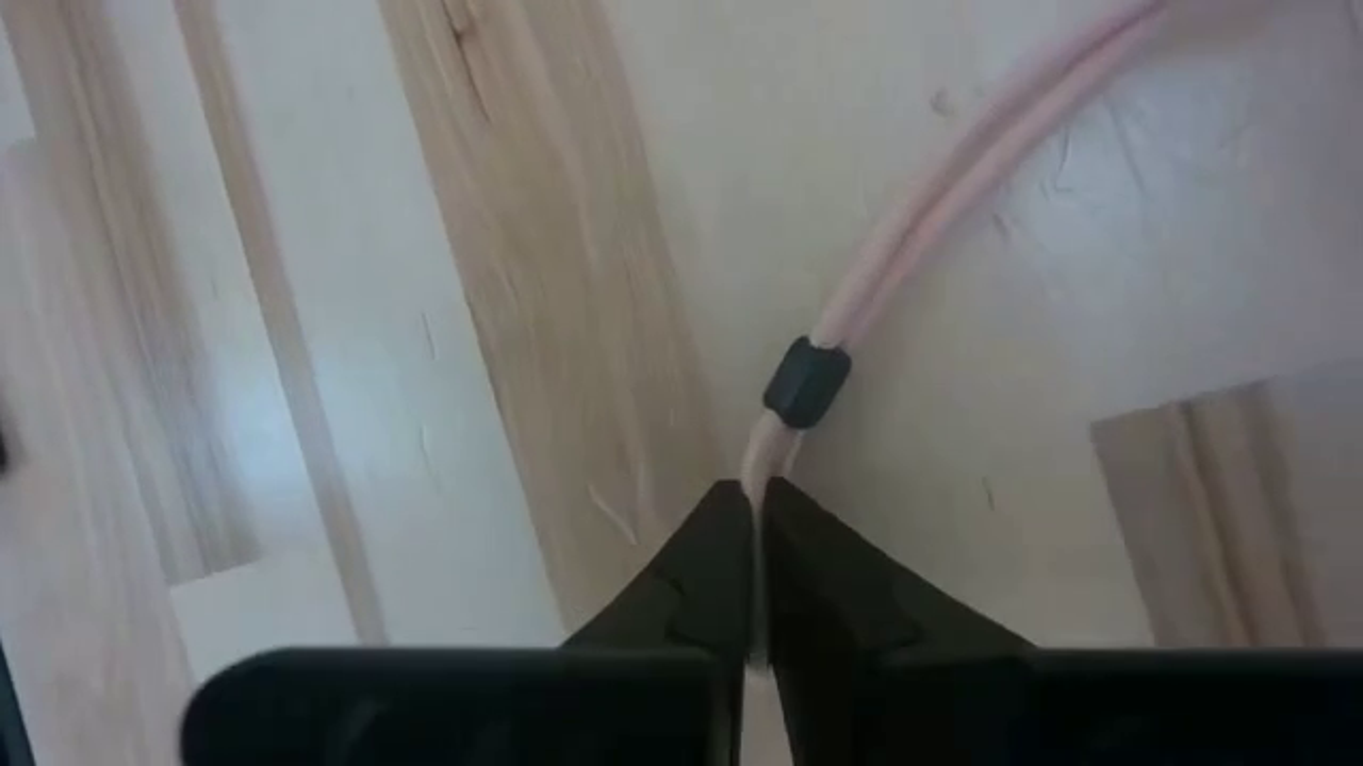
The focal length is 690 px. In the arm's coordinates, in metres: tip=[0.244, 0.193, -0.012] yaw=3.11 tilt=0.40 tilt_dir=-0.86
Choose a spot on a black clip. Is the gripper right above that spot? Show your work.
Black clip: at (810, 384)
Going straight down, the gripper lands at: (750, 502)
Offset right in the picture ≈ 0.009 m
Offset up in the picture ≈ 0.019 m
Picture right, in the arm's axes = (cos(yaw), sin(yaw)) = (cos(3.11), sin(3.11)) = (-1.000, 0.032)
Picture up, in the arm's axes = (-sin(yaw), cos(yaw)) = (-0.032, -1.000)
Move = offset right * picture right + offset up * picture up = 0.009 * (-1.000, 0.032) + 0.019 * (-0.032, -1.000) = (-0.010, -0.019) m
Goal = tip + move = (0.244, 0.193) + (-0.010, -0.019) = (0.234, 0.174) m
Distance to move = sqrt((-0.010)^2 + (-0.019)^2) = 0.021 m
Lined up (within 0.02 m)? 0.021 >= 0.02, so no
